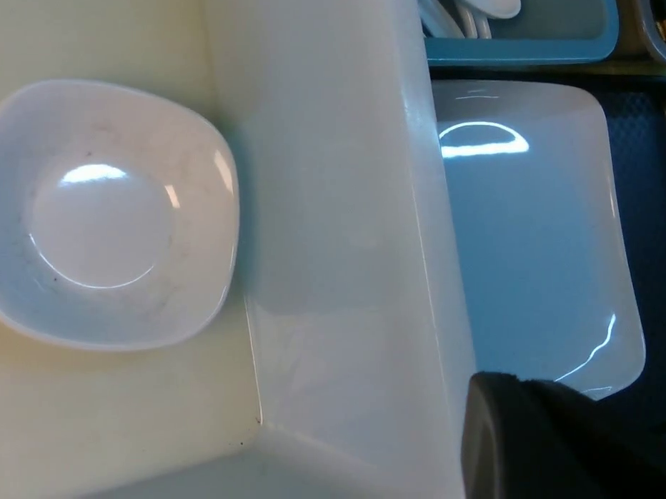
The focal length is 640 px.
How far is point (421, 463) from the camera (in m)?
0.25
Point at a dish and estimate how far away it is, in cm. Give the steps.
Position in the image: (99, 213)
Endpoints: (83, 348), (118, 86)
Size in pixels = sqrt((118 - 83)^2 + (348 - 86)^2) = 264 px
Physical size ≈ 13.1 cm
Depth = focal length * physical size / size in pixels = 640 * 13.1 / 264 = 31.8 cm
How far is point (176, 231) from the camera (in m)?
0.34
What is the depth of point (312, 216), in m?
0.29
